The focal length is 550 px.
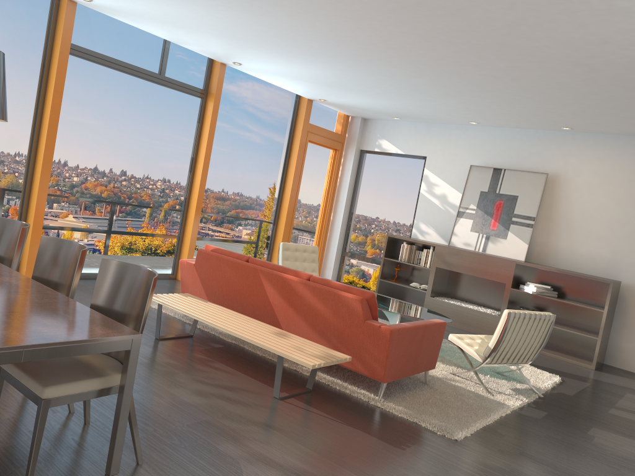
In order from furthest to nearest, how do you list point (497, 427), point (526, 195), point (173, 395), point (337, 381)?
point (526, 195)
point (337, 381)
point (497, 427)
point (173, 395)

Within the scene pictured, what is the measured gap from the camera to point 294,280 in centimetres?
473

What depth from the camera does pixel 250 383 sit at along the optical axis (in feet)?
14.0

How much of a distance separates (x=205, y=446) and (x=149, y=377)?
1.08m

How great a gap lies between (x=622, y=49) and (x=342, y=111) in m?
5.85

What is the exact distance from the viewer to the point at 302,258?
786cm

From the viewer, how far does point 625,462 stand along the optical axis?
13.3ft

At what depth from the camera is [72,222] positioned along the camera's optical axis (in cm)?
666

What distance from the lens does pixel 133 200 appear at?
23.8 ft

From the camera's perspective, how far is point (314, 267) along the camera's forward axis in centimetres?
799

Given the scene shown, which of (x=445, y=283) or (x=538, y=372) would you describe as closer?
(x=538, y=372)

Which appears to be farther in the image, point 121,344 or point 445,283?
point 445,283

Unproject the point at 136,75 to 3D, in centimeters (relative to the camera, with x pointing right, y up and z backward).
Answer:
(-228, 199, -692)

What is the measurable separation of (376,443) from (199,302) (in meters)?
2.25

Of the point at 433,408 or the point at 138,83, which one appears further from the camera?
the point at 138,83

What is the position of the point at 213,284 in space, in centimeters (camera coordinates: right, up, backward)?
(-103, -51, -543)

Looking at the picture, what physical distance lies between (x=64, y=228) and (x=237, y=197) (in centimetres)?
279

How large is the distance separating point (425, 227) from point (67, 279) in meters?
6.88

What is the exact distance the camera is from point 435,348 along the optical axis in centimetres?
487

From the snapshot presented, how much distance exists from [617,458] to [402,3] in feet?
12.6

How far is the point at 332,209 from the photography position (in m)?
10.3

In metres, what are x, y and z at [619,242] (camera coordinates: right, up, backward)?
(4.14, -0.13, -7.55)

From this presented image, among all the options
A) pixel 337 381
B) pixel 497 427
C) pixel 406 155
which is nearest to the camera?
pixel 497 427
